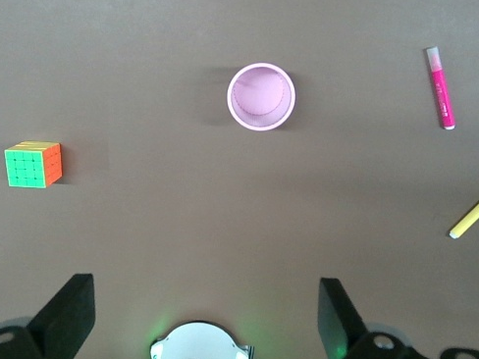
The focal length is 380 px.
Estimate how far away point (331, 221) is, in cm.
65.0
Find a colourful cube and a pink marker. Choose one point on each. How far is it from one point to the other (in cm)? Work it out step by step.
Colourful cube: at (32, 162), depth ~ 58.2 cm
Pink marker: at (447, 116), depth ~ 59.0 cm
Gap in the image plane ~ 64.6 cm
Depth gap = 59.0 - 58.2 = 0.8 cm
Distance = sqrt(gap in the image plane**2 + depth gap**2) = sqrt(64.6**2 + 0.8**2) = 64.6 cm
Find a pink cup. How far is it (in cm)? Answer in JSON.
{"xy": [261, 91], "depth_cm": 58.9}
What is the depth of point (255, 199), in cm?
64.5
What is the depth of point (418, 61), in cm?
57.7
